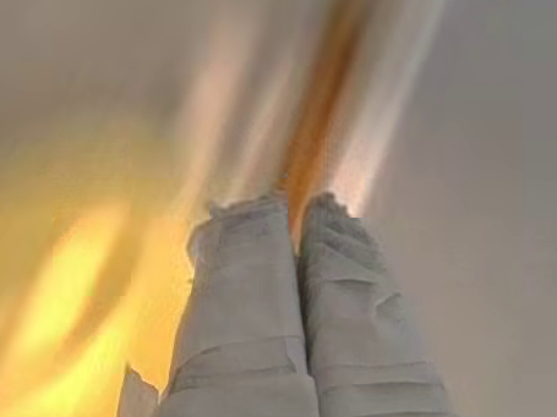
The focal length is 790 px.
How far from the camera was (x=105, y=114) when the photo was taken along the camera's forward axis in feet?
0.886

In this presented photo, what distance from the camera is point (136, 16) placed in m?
0.270

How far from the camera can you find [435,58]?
12.06 inches

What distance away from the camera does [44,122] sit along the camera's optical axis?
258 mm

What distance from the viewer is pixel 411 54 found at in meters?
0.305

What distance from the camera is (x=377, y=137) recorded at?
304 mm

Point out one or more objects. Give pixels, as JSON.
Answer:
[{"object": "bowl", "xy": [14, 340]}]

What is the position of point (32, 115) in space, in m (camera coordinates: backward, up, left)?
(-0.257, 0.031, 0.081)

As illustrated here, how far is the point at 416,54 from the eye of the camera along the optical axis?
0.305 meters

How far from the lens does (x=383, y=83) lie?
0.999 ft
